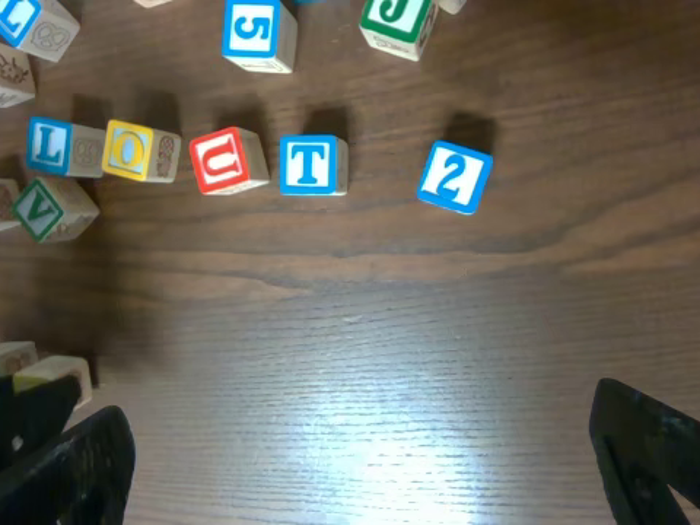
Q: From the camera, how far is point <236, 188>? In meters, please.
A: 0.265 meters
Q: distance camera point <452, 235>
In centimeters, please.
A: 26.4 centimeters
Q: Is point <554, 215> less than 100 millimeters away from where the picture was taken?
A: no
